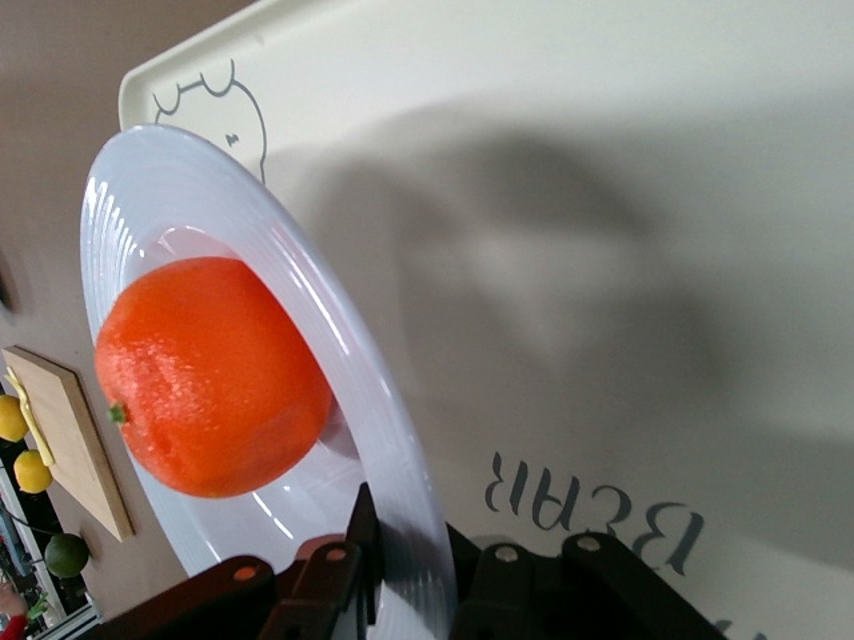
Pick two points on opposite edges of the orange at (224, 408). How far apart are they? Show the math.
Physical size ≈ 7.4 cm
Opposite edges: (143, 276), (270, 481)
Size in pixels = √((270 − 143)² + (481 − 276)²) = 241 px
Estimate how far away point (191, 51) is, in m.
0.252
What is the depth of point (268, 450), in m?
0.156
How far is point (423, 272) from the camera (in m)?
0.203
